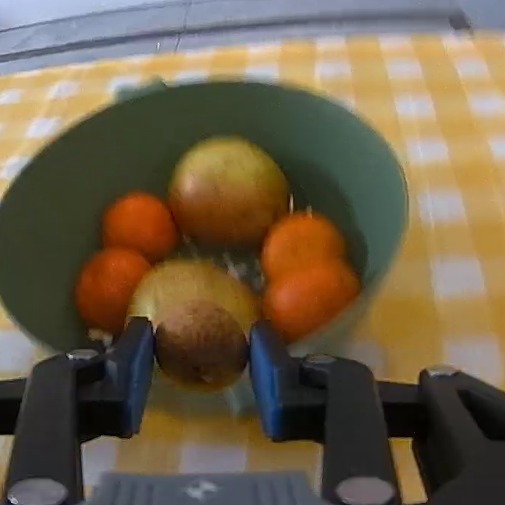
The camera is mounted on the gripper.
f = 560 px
Reading the photo left to right like a line of English text, do you come to the green bowl at pixel (341, 171) before or after the photo's centre? After
After a left-right mirror of this image, would the part of the green bowl at pixel (341, 171) sit in the left or right half? Left
